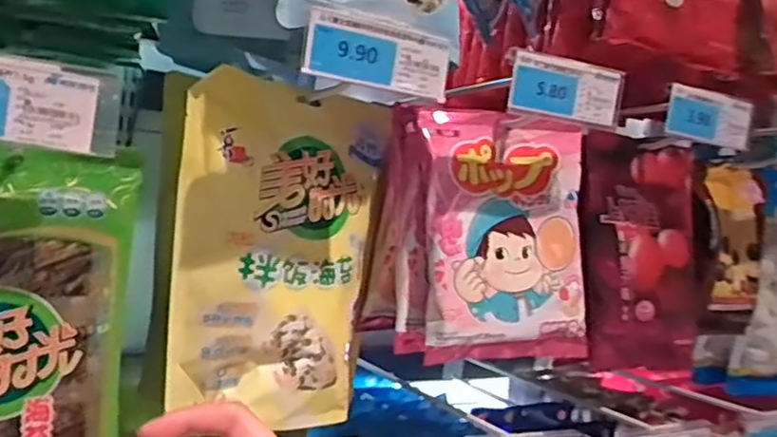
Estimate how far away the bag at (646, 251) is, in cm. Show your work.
Edges: (636, 140), (642, 367)
Real size ≈ 20.2 cm
Size in pixels = √((642 − 636)² + (367 − 140)²) = 227 px
Focal length ≈ 690 px
Depth = focal length × real size ÷ size in pixels = 690 × 20.2 ÷ 227 = 61.4 cm
